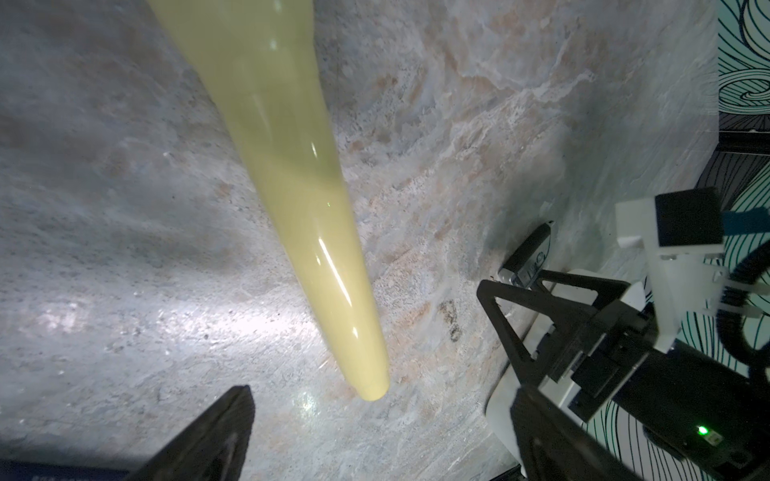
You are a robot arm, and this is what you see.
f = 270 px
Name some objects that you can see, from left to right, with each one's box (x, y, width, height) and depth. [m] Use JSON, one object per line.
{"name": "yellow balloon", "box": [149, 0, 240, 400], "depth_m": 0.079}
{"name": "white plastic object", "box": [616, 198, 108, 155], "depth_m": 0.171}

